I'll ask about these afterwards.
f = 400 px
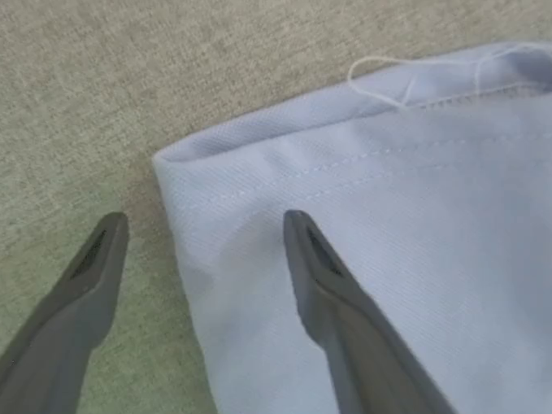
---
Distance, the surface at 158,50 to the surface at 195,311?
~0.066 m
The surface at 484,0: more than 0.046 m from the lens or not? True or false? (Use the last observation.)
True
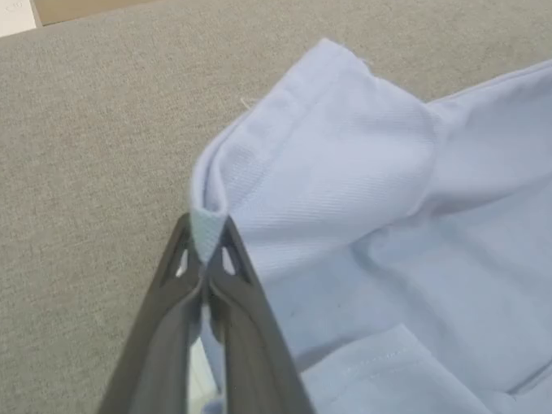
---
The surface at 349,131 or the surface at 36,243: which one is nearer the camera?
The surface at 349,131
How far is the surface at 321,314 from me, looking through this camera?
~0.228 m
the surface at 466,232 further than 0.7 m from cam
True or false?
False
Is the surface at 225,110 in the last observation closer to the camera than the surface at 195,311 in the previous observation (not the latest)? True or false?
False
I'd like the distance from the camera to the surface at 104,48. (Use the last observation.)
~0.290 m
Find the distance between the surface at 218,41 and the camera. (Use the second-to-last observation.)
~0.093 m
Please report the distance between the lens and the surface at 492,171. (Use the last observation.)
~0.288 m
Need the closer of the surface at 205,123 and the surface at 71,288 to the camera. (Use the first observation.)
The surface at 71,288
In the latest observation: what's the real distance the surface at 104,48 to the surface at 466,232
~0.287 m
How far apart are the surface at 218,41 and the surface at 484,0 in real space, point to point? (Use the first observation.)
~0.070 m
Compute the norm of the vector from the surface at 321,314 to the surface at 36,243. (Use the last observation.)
~0.166 m
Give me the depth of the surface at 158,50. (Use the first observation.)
~0.090 m
